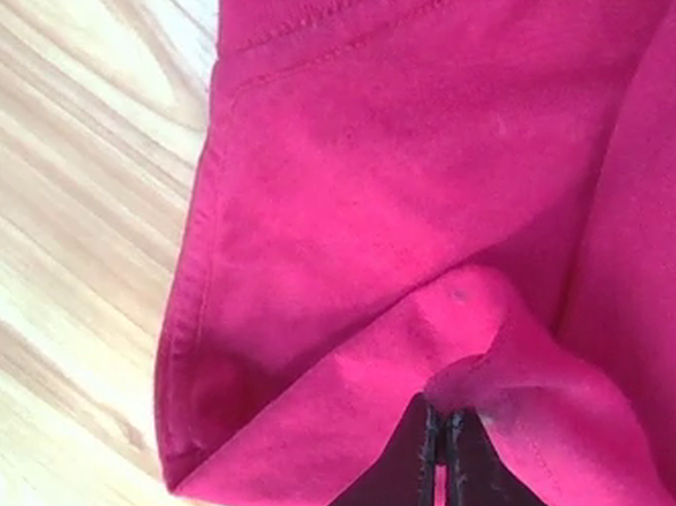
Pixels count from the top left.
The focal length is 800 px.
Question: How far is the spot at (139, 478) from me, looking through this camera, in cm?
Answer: 26.9 centimetres.

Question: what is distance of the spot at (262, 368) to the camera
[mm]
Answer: 214 millimetres.

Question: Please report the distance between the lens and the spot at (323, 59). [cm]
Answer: 16.6 centimetres.

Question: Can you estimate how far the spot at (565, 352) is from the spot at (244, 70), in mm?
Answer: 90 millimetres.

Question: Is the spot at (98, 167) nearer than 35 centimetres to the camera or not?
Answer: Yes.

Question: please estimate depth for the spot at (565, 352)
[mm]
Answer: 163 millimetres.

